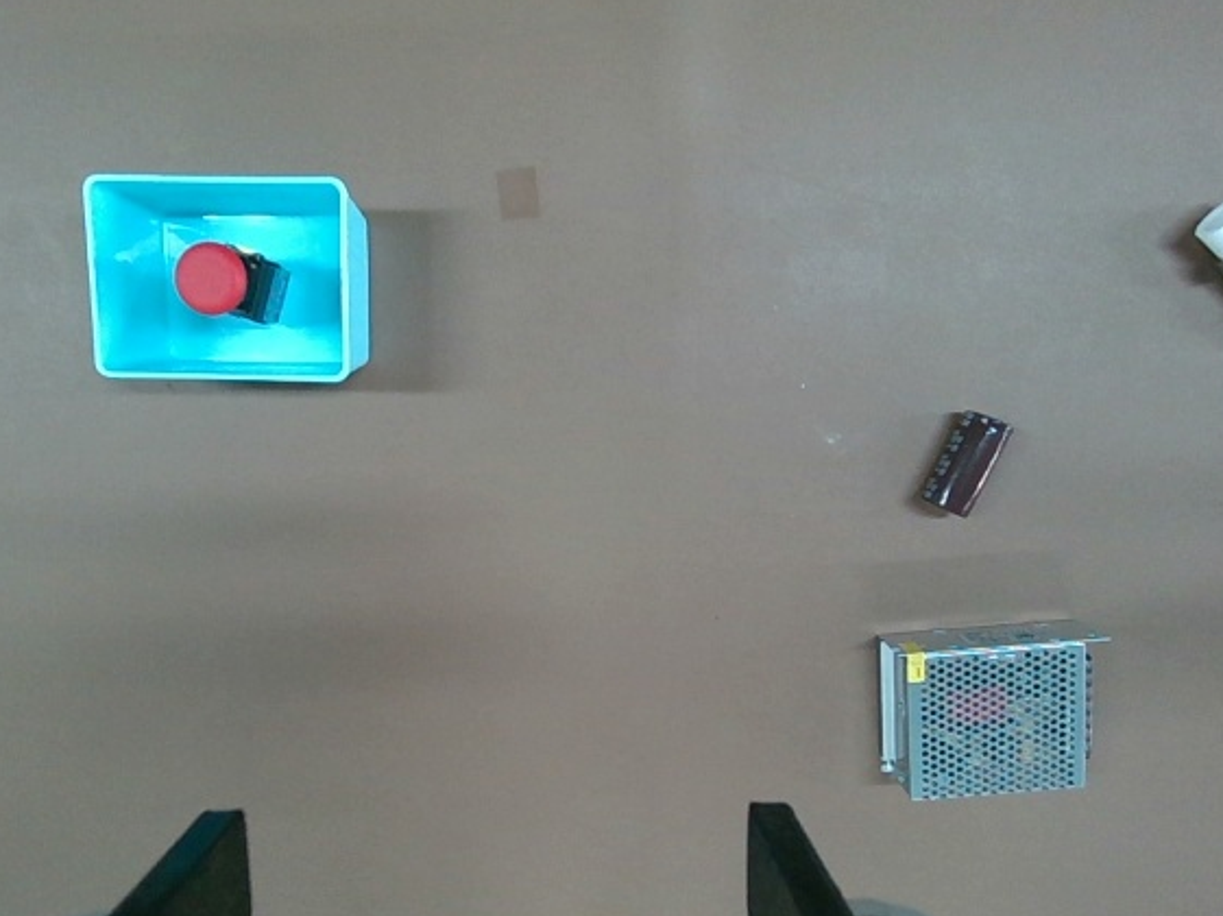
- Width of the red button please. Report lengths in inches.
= 1.5
